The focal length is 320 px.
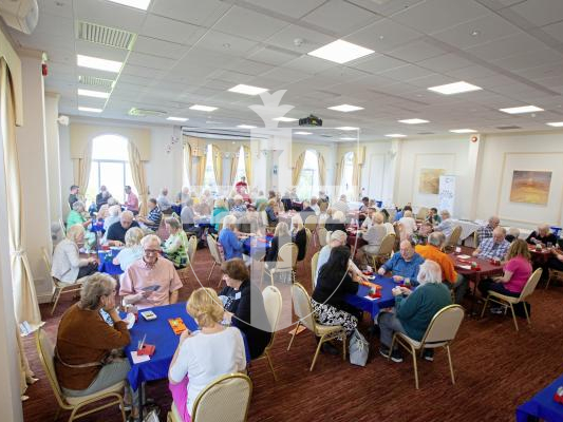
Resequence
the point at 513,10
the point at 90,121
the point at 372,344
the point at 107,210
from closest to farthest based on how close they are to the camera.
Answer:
the point at 513,10 < the point at 372,344 < the point at 107,210 < the point at 90,121

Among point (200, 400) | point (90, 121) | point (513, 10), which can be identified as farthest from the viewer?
point (90, 121)

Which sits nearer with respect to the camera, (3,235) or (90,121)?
(3,235)

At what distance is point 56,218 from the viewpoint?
736cm

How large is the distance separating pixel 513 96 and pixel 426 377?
4.94 metres

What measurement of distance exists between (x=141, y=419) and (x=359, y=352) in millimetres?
2195

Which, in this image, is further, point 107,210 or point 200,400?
point 107,210

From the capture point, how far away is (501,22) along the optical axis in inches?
117

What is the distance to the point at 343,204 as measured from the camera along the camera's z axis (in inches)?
310

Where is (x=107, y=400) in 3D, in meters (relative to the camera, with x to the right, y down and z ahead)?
(-1.52, 1.65, 2.75)

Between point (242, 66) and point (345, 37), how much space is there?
1.69 metres

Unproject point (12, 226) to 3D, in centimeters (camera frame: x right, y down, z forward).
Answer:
(-314, 18, 363)

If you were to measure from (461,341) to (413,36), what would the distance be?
366 cm

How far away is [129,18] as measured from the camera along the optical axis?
3146 mm

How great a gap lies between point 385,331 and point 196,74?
4521 mm

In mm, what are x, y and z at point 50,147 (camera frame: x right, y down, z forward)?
(-4824, -1332, 6524)

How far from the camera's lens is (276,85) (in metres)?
5.47

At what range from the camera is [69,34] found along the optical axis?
3614mm

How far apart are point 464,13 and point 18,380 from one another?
4.45 metres

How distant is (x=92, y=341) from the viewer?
2154 millimetres

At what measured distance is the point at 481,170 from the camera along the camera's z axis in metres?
11.1

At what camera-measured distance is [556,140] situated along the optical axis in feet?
30.8
